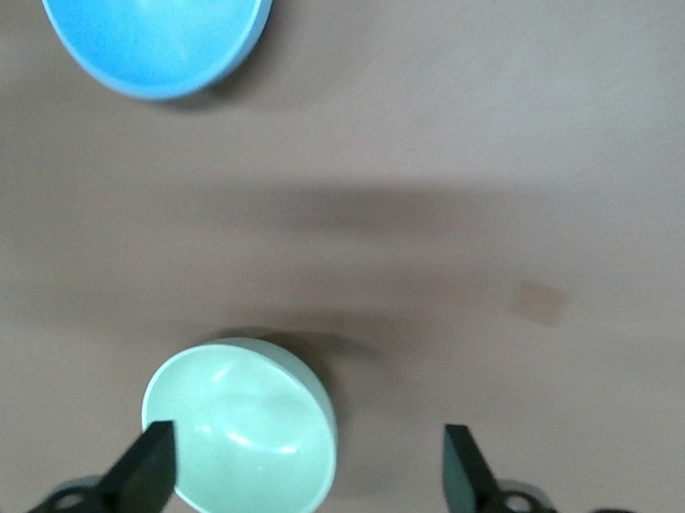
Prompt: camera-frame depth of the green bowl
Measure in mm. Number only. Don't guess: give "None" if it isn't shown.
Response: 351

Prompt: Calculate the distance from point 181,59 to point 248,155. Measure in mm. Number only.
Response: 70

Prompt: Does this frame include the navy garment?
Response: no

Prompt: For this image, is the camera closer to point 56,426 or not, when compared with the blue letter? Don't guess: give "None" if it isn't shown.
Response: None

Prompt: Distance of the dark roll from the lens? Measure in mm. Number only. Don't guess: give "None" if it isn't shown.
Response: None

